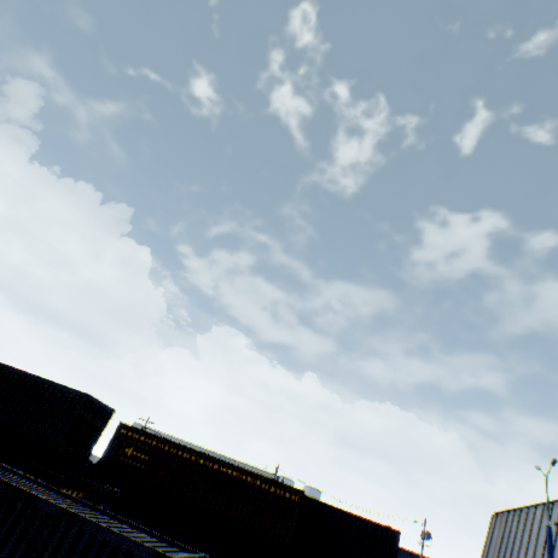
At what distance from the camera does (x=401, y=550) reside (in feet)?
193

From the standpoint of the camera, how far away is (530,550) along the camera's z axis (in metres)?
28.5

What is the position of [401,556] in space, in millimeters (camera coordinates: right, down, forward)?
(16634, 36743, 54089)

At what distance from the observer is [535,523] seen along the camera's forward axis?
96.1 ft

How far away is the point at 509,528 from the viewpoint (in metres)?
33.4

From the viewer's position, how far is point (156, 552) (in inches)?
328

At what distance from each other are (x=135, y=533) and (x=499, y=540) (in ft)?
123

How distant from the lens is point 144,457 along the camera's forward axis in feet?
80.5

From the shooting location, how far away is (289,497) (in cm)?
2243

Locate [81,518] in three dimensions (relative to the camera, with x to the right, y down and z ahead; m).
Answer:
(-4.12, 5.02, 8.82)

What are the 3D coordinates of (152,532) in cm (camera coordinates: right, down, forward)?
(-319, 645, 1068)

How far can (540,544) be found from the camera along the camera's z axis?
27450 millimetres

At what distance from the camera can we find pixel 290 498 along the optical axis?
73.5ft
